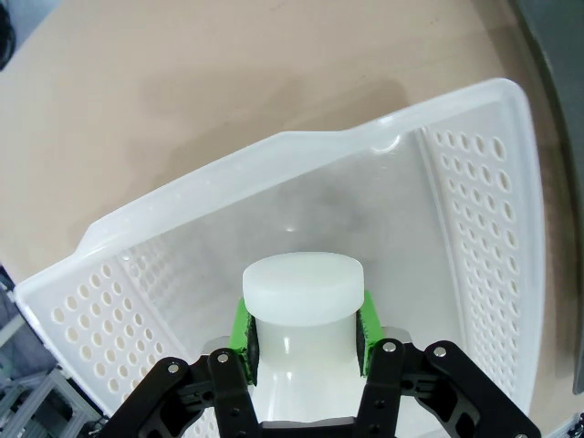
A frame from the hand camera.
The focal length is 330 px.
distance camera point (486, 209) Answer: 12.3 cm
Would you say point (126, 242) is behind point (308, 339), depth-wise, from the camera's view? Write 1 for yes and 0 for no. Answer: 0
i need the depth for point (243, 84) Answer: 14.5 cm
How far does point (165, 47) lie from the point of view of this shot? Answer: 13.9 cm
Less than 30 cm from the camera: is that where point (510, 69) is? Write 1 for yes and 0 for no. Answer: 1
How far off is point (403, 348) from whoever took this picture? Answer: 10.2 cm
